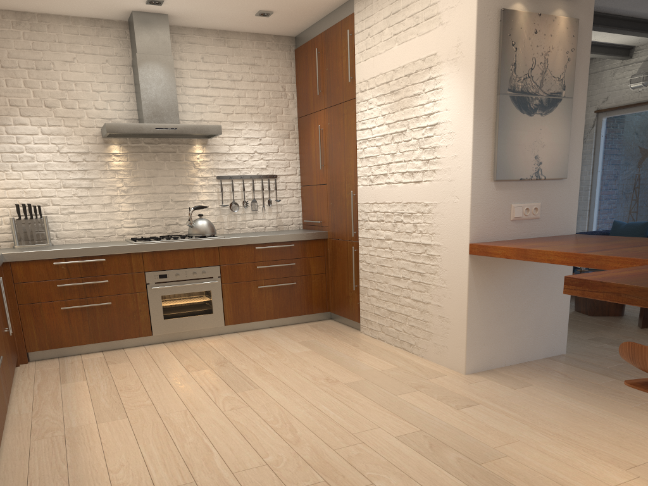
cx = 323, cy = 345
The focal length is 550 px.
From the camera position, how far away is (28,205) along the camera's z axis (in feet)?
15.7

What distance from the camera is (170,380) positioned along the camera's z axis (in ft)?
13.2

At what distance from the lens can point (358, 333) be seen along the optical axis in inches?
204

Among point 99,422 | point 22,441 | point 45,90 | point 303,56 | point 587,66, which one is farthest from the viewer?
point 303,56

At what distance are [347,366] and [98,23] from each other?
145 inches

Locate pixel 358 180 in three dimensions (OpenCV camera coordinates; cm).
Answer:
(30, -145, 482)

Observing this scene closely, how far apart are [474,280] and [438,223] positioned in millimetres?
497

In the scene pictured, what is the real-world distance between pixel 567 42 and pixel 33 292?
4.34 m

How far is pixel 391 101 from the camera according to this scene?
13.8ft

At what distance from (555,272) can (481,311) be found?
724 millimetres

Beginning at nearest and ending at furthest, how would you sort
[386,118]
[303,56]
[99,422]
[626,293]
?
1. [626,293]
2. [99,422]
3. [386,118]
4. [303,56]

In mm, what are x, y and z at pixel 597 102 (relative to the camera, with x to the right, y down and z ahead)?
(3965, -3529, 7992)

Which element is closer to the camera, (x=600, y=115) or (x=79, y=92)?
(x=79, y=92)

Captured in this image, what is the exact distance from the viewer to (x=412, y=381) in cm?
381

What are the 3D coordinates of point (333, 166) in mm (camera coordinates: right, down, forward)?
(86, -1687, 5197)

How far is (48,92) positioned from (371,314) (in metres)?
3.39

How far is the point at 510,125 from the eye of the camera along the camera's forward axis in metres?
3.56

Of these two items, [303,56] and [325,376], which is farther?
[303,56]

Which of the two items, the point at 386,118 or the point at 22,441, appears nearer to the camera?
the point at 22,441

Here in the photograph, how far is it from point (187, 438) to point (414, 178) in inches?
98.3

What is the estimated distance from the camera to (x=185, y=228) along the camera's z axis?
5.50 metres

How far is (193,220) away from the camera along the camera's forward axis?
5.11 metres

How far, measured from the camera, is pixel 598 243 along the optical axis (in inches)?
131
